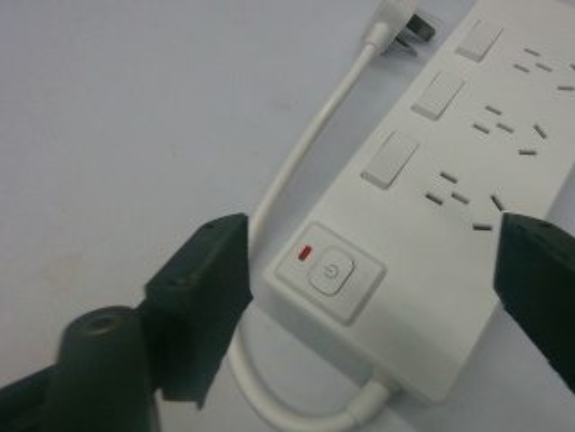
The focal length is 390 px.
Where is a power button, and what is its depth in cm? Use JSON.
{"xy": [331, 270], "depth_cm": 15.7}
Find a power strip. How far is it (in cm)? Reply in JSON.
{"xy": [487, 170], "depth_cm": 17.3}
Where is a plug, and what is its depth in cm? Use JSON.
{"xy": [396, 31], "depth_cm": 21.4}
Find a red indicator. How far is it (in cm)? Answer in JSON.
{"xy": [304, 254], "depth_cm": 16.1}
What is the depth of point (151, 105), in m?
0.234
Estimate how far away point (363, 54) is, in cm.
20.3
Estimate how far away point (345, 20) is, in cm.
25.2
